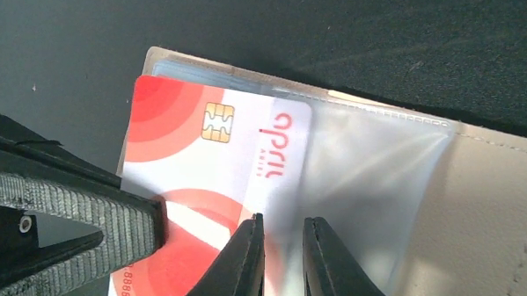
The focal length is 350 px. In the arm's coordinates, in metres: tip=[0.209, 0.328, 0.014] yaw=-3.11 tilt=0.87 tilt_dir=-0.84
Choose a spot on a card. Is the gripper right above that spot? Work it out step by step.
Card: pixel (216, 151)
Going straight down, the gripper lands at: (287, 236)
Offset right in the picture ≈ -0.016 m
Offset up in the picture ≈ 0.025 m
Picture right, in the arm's axes = (cos(yaw), sin(yaw)) = (cos(-3.11), sin(-3.11)) = (-1.000, -0.032)
Picture up, in the arm's axes = (-sin(yaw), cos(yaw)) = (0.032, -1.000)
Move = offset right × picture right + offset up × picture up = -0.016 × (-1.000, -0.032) + 0.025 × (0.032, -1.000) = (0.017, -0.024) m
Target = tip + move = (0.209, 0.328) + (0.017, -0.024) = (0.226, 0.304) m
Length of the move = √(0.017² + (-0.024)²) = 0.029 m
Lined up (within 0.02 m)? 0.029 ≥ 0.02, so no
